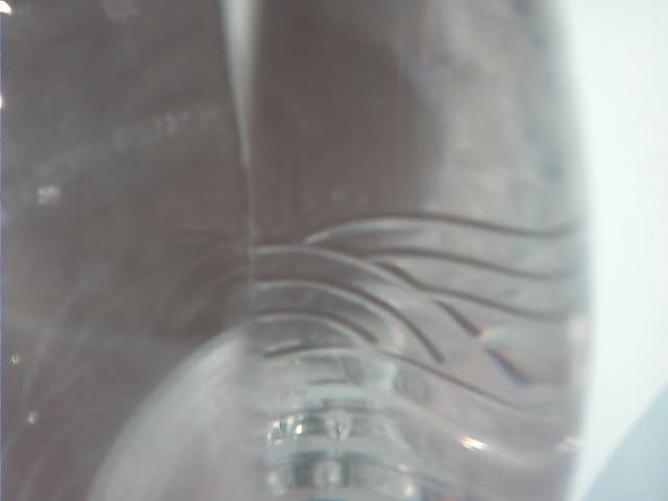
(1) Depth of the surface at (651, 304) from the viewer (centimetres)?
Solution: 16.1 cm.
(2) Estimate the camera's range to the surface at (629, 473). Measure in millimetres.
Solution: 172 mm.
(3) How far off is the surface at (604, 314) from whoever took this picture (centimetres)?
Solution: 18.4 cm.
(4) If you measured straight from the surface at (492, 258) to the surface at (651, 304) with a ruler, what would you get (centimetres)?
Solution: 8.2 cm.
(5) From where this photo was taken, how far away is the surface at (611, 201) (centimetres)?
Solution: 18.0 cm.
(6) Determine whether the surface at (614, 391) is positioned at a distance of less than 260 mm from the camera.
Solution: Yes.
